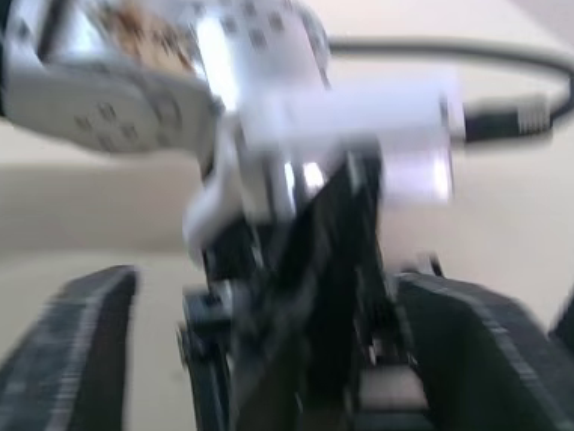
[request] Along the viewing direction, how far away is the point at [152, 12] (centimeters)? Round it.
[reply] 21cm
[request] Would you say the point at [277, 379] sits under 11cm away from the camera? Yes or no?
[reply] Yes
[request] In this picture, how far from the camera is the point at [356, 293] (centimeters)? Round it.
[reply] 8cm
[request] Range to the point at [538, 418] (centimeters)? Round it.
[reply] 6cm
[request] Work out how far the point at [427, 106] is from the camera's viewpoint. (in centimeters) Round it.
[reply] 12cm
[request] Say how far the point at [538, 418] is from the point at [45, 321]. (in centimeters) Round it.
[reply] 6cm
